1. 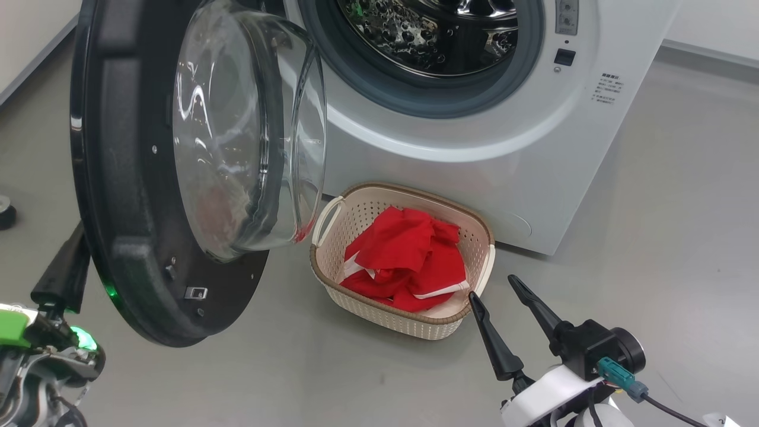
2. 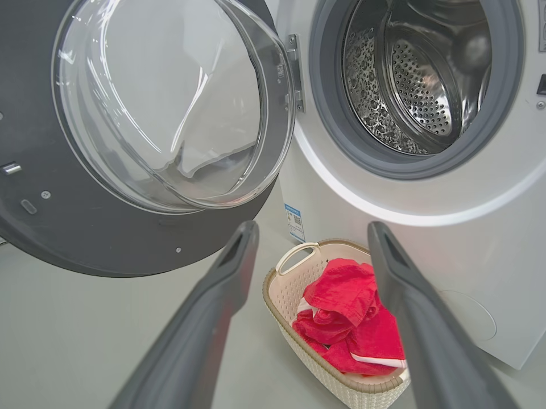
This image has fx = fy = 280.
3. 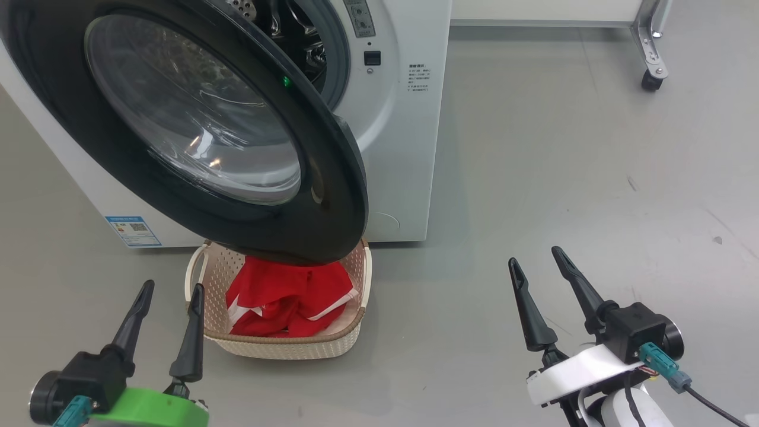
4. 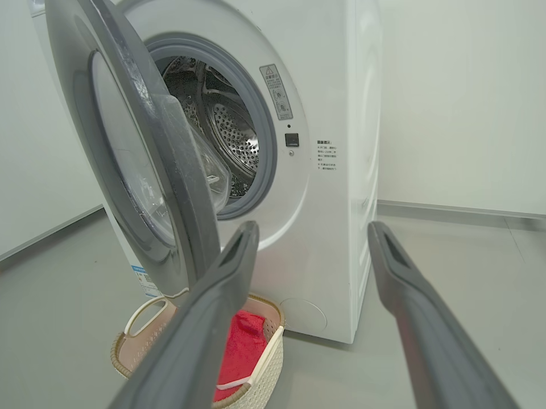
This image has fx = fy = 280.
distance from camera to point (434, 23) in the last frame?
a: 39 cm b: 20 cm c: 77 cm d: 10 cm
c

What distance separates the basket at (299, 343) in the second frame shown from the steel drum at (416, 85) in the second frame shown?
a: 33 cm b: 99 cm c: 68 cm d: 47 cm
c

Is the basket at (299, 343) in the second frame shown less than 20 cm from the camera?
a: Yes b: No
b

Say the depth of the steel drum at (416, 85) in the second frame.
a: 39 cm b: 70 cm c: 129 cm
b

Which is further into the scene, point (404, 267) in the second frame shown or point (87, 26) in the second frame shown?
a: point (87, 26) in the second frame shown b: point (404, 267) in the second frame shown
a

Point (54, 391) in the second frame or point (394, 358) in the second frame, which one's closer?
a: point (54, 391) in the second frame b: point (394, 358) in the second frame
b

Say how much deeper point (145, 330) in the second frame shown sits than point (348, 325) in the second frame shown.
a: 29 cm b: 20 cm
b

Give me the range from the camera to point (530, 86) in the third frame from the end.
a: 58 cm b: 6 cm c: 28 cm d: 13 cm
c

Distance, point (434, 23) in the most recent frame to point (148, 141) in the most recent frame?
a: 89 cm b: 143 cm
a

